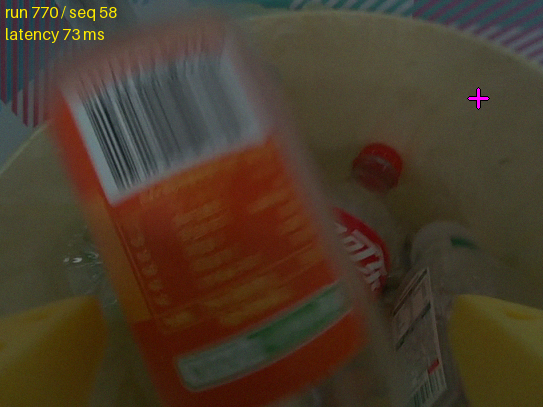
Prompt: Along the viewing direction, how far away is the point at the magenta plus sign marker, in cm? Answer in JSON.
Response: {"answer_cm": 18.5}

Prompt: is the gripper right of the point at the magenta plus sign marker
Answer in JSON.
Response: {"answer": false}

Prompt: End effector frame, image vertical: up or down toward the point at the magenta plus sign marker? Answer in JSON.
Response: {"answer": "up"}

